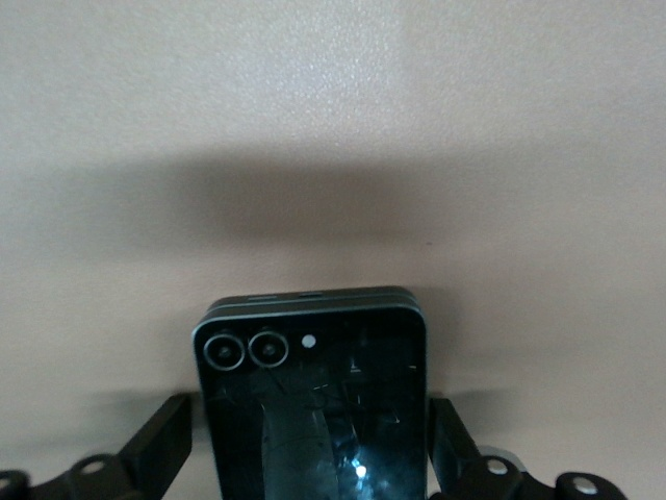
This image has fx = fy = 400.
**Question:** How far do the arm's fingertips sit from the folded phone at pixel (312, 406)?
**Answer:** about 0.038 meters

